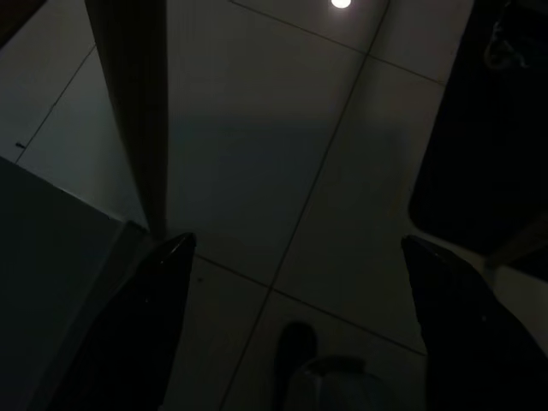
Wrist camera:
**Question:** Could you estimate how far pixel (326,51) is from the camera? Answer in a sentence.
**Answer:** As far as I can tell, pixel (326,51) is 81.6 cm from the camera.

**Question:** Need the closer of pixel (299,233) and pixel (294,26) to the camera. Answer in a sentence.
**Answer:** Of pixel (299,233) and pixel (294,26), nearest the camera position is pixel (299,233).

**Question:** Estimate how far from the lens pixel (237,338) is. Tell me briefly.
**Answer:** Pixel (237,338) is at a depth of 64.0 cm.

**Question:** Give me the range from the camera to pixel (396,214). Tell me briefly.
**Answer:** The z-distance from the camera to pixel (396,214) is 72.0 cm.

**Question:** Estimate depth: pixel (64,98). Tell me briefly.
**Answer:** The range from the camera to pixel (64,98) is 74.6 cm.

**Question:** 30 cm: is pixel (314,143) farther than that from the camera?
**Answer:** yes

